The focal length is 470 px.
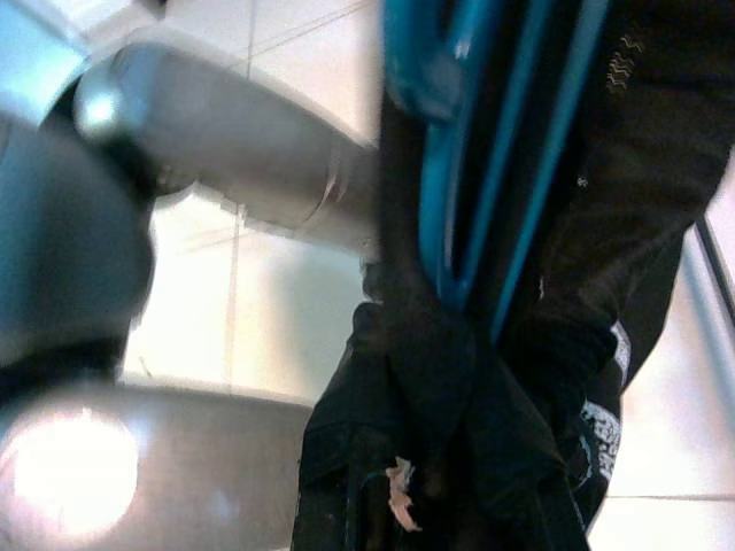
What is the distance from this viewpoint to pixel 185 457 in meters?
0.191

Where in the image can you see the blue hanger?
(440, 184)

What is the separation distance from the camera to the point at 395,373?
0.070 meters

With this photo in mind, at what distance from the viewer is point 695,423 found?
0.618 meters

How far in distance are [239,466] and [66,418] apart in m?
0.071

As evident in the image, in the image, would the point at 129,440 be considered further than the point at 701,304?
No

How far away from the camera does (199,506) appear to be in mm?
189

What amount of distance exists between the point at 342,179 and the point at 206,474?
22.1 centimetres

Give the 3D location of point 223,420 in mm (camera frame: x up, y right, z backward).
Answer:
(-65, -63, -203)

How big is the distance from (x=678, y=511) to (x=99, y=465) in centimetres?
69.9

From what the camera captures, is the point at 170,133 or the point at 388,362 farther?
the point at 170,133

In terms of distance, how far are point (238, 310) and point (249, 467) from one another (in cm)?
76.1

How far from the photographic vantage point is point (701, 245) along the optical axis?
0.657 m

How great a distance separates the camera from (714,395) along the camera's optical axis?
2.022 feet

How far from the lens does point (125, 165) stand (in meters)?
0.282

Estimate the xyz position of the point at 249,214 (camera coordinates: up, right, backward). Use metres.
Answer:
(0.042, -0.085, -0.337)

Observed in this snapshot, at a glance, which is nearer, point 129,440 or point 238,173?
point 129,440

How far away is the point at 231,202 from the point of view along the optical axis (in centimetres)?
32.2
